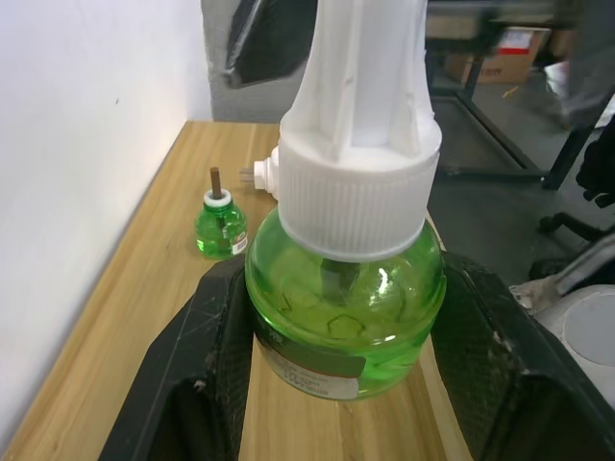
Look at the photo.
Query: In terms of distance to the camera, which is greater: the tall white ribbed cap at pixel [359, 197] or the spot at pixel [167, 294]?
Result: spot at pixel [167, 294]
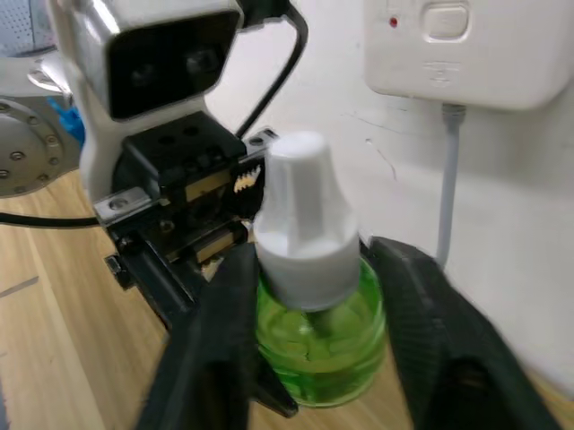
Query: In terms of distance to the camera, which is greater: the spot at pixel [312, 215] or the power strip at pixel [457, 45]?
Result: power strip at pixel [457, 45]
